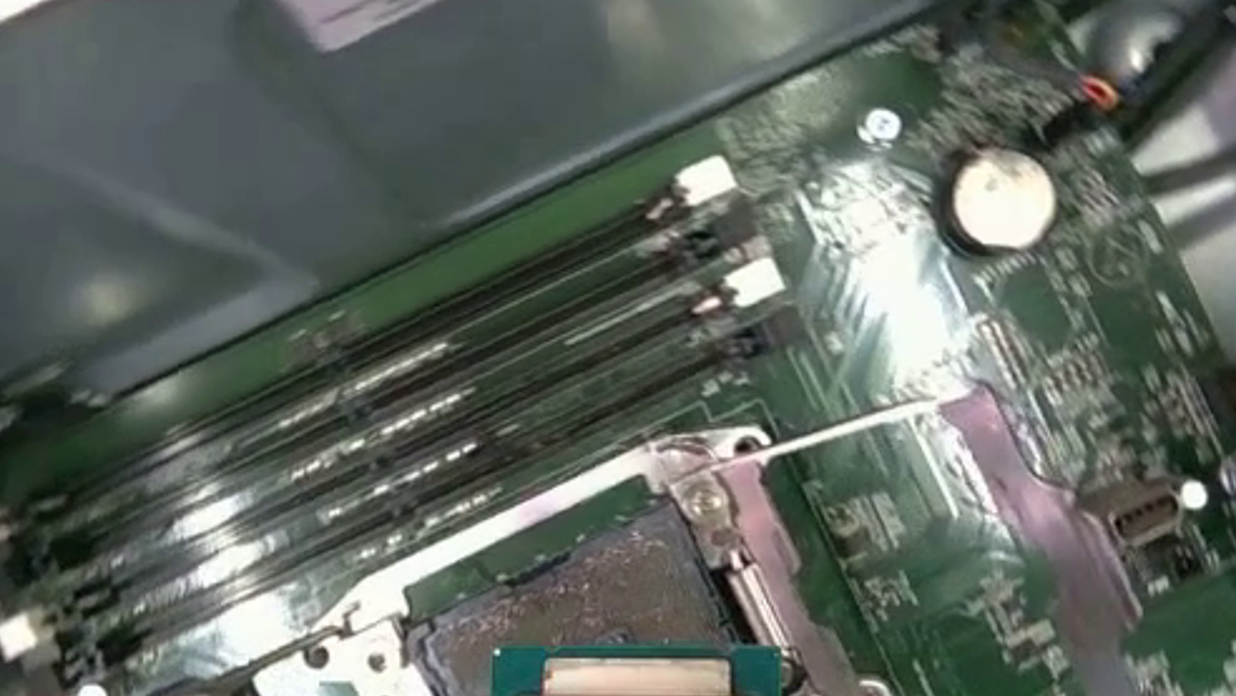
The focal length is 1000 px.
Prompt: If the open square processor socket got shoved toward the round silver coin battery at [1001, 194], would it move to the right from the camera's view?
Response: Yes

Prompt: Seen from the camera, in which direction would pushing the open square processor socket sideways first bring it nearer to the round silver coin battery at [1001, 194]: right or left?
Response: Right

